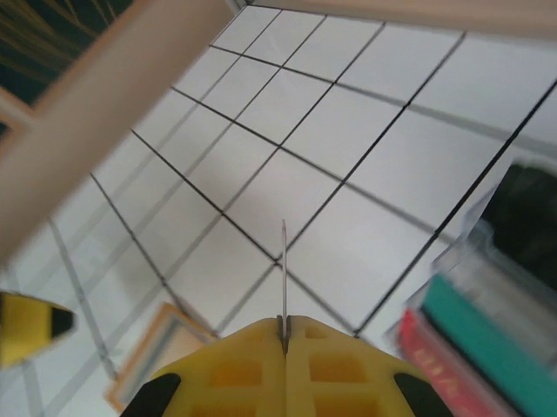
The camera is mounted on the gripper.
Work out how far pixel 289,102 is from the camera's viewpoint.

42.2 centimeters

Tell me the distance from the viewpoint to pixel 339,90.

39.0 centimeters

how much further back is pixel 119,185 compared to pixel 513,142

24.5 centimeters

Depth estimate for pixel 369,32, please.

41.3 centimeters

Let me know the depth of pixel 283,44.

48.7 centimeters

